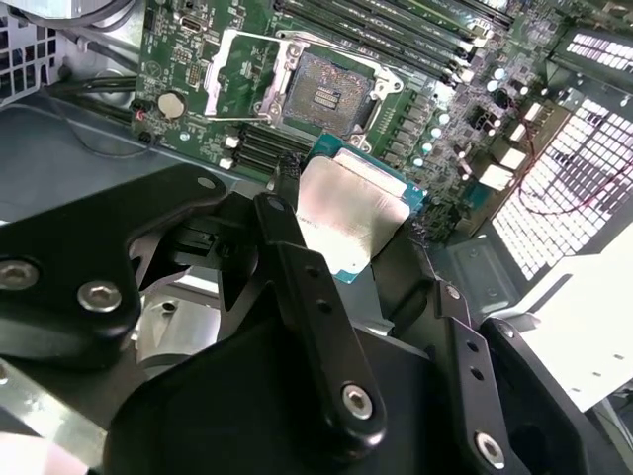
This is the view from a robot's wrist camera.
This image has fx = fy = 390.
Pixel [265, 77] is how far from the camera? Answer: 30.1 cm.
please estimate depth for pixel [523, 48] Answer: 28.5 cm.
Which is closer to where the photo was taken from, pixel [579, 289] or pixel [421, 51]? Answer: Pixel [579, 289].
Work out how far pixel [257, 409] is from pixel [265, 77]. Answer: 28.4 cm.
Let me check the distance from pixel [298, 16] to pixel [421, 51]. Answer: 9.3 cm.
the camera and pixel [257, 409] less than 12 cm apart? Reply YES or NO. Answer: YES.
